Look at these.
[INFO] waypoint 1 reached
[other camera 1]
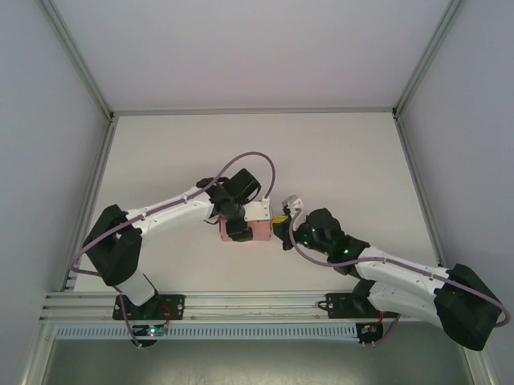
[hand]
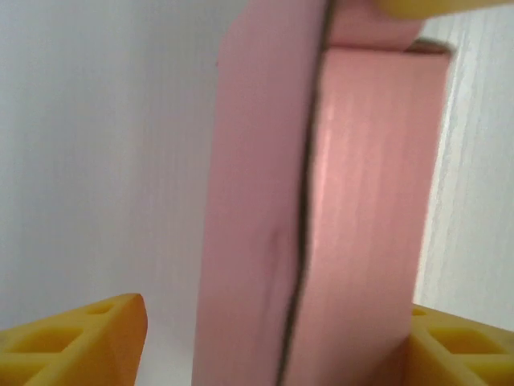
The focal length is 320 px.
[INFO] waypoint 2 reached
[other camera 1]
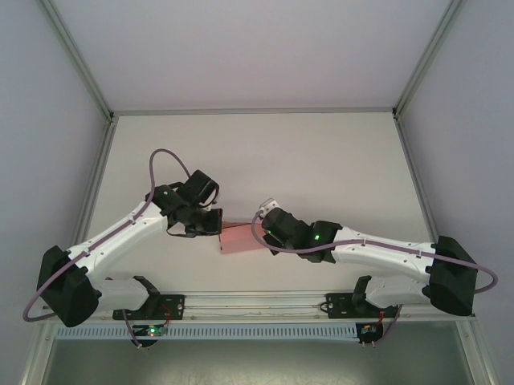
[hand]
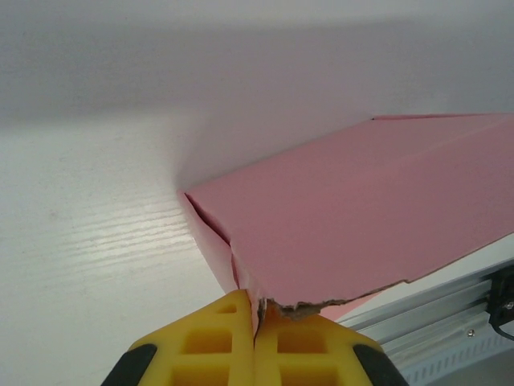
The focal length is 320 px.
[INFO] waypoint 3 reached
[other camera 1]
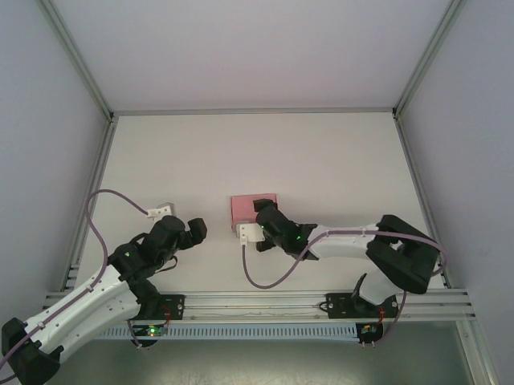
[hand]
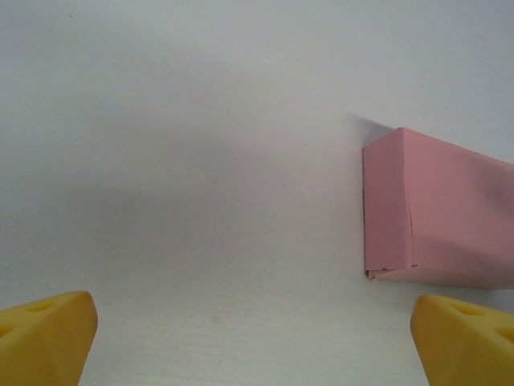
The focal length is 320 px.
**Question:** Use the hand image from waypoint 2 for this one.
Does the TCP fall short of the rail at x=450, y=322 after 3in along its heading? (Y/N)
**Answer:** Y.

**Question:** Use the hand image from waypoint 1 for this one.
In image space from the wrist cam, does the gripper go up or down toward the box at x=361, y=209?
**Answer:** Move up in the image.

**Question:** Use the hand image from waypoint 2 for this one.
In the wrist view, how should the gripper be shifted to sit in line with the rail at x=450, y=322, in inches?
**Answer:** 8.8in to the right and 8.8in down.

